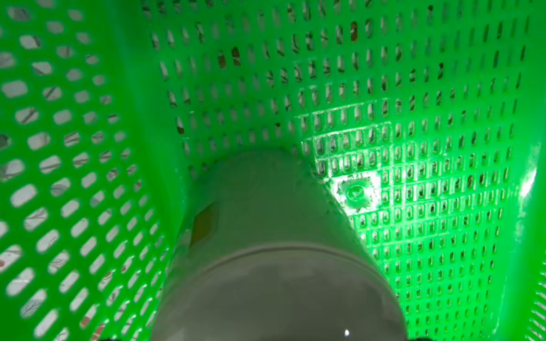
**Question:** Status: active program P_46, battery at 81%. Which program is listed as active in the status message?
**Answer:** P_46

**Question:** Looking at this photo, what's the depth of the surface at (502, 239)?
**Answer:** Looks like 183 millimeters.

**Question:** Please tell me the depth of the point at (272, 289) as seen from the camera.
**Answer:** I'd say 76 millimeters.

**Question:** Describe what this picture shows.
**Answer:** A close view into a bright green plastic basket with rows of slotted holes, with a smooth grey rounded object at the bottom of the frame.

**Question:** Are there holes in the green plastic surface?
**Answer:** Yes, many small slots.

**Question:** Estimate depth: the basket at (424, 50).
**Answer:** About 141 millimeters from the camera.

